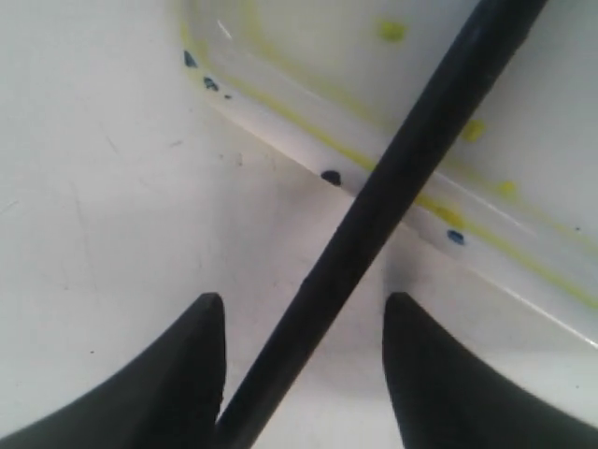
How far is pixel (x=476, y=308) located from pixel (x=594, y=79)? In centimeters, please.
6.5
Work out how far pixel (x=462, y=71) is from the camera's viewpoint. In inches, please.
4.2
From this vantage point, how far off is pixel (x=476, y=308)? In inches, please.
4.9
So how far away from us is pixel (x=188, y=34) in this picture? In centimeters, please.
12.6
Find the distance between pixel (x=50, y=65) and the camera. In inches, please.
5.6
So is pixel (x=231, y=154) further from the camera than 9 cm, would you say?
Yes
